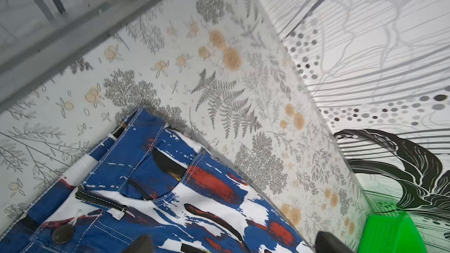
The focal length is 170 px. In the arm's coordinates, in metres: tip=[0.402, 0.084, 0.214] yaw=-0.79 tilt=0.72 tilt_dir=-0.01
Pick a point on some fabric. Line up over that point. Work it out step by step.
Fabric: at (227, 245)
Where the gripper would land: (162, 178)
Offset right in the picture: about 0.116 m
Offset up in the picture: about -0.130 m
Picture right, in the arm's axes = (cos(yaw), sin(yaw)) = (cos(-0.79), sin(-0.79)) = (0.704, -0.710)
Picture up, in the arm's axes = (-sin(yaw), cos(yaw)) = (0.710, 0.704)
Move = offset right * picture right + offset up * picture up = 0.116 * (0.704, -0.710) + (-0.130) * (0.710, 0.704) = (-0.011, -0.174) m
Goal = tip + move = (0.402, 0.084) + (-0.011, -0.174) = (0.391, -0.090) m
Length of the move = sqrt((-0.011)^2 + (-0.174)^2) = 0.174 m
Lined up already (within 0.02 m)? 0.174 >= 0.02, so no
